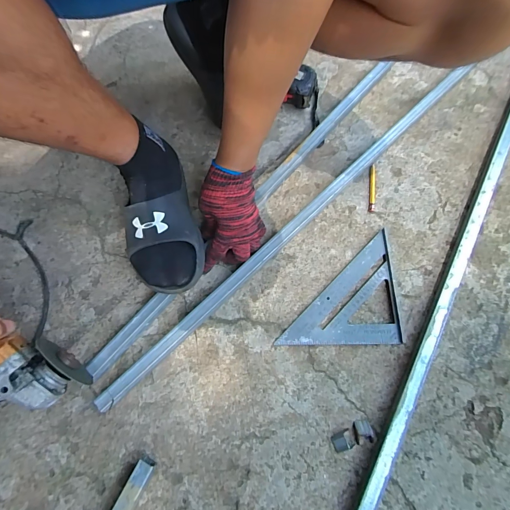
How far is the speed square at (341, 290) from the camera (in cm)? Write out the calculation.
Edge pixels: (274, 341), (402, 341)
True span across the line of sight ≈ 19.4 cm
Apparent span = 402 - 274 = 128 px
Focal length ≈ 320 px
Distance = focal length × true span / apparent span = 320 × 19.4 / 128 = 48.5 cm
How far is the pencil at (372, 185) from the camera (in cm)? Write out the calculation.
Edge pixels: (373, 164), (371, 212)
True span across the line of sight ≈ 8.4 cm
Apparent span = √((373 - 371)² + (212 - 164)²) = 48 px
Distance = focal length × true span / apparent span = 320 × 8.4 / 48 = 56.0 cm
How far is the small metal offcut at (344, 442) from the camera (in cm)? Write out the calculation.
Edge pixels: (332, 445), (353, 437)
True span across the line of sight ≈ 2.9 cm
Apparent span = √((353 - 332)² + (445 - 437)²) = 22 px
Distance = focal length × true span / apparent span = 320 × 2.9 / 22 = 42.2 cm
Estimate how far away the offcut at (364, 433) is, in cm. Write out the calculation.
Edge pixels: (365, 419), (370, 442)
True span across the line of sight ≈ 3.1 cm
Apparent span = √((370 - 365)² + (442 - 419)²) = 24 px
Distance = focal length × true span / apparent span = 320 × 3.1 / 24 = 41.3 cm
